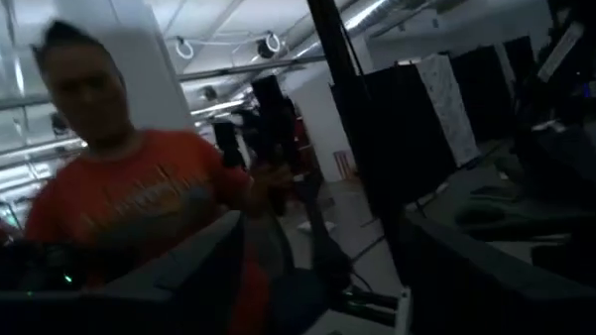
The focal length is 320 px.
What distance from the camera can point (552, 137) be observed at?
0.464 metres

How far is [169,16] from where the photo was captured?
3464mm

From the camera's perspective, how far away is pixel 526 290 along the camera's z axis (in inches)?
2.29

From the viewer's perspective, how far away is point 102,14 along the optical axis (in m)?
1.891

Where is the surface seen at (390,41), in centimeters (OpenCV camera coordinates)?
(142.0, -194.8, 497.0)

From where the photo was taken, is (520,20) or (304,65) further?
(304,65)

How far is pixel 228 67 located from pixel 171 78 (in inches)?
112.02

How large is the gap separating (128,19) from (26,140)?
11.006ft

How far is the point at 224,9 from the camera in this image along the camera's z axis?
3.589m

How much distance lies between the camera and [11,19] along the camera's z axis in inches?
99.66

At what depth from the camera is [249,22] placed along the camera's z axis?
418.3 cm

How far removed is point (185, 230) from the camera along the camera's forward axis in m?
0.726

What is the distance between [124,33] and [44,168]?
3343mm

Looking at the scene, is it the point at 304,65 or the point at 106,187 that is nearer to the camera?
the point at 106,187

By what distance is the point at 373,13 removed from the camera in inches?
177.07

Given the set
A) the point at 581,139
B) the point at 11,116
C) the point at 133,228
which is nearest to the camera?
the point at 581,139

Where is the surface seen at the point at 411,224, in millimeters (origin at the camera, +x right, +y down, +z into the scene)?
(35, 18, 99)

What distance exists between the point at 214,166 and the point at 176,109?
1348 millimetres

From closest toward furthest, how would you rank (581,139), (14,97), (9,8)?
(581,139)
(9,8)
(14,97)

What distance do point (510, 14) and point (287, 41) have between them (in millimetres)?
3050

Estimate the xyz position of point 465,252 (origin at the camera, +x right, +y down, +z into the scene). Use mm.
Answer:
(39, 20, 75)

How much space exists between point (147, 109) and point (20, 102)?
272.5cm
